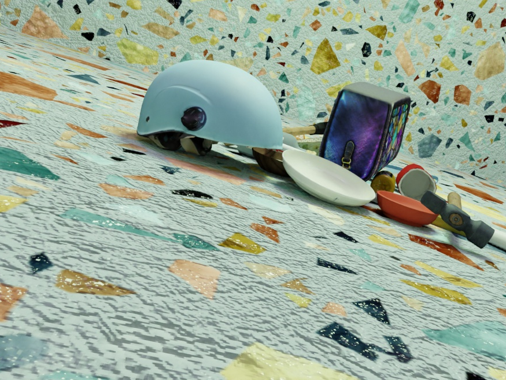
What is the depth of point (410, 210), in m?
0.959
